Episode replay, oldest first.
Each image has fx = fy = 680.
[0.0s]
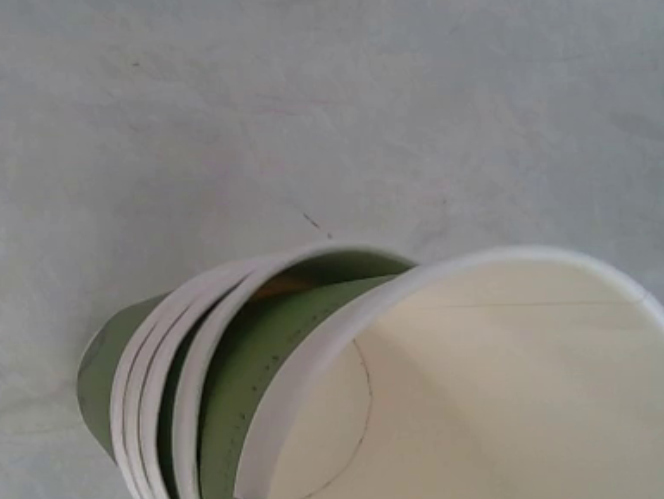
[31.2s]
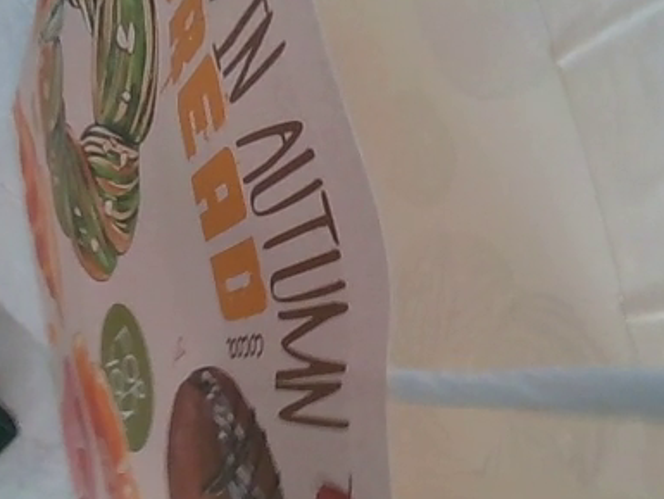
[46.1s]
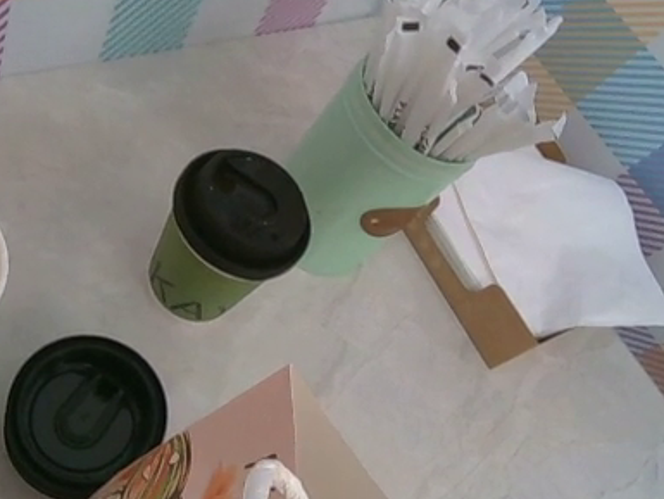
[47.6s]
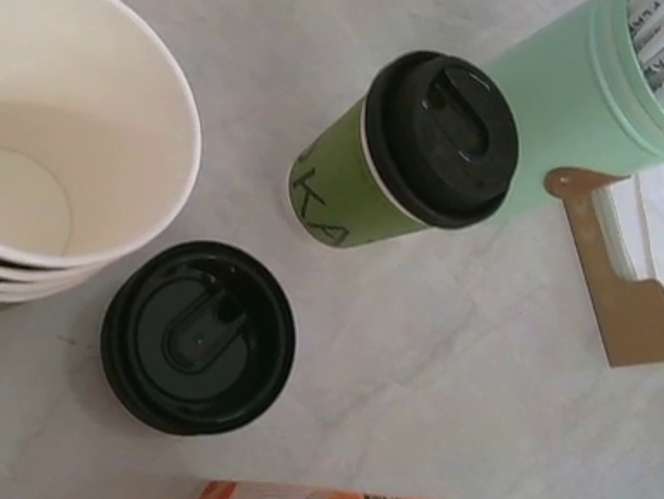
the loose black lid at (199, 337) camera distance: 32 cm.
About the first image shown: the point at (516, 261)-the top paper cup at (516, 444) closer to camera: The point at (516, 261).
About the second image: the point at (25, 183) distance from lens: 29 cm.
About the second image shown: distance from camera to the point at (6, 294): 30 cm.
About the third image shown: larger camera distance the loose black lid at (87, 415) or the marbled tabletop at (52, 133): The marbled tabletop.
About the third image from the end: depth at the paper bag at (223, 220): 11 cm.
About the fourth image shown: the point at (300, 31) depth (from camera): 45 cm.
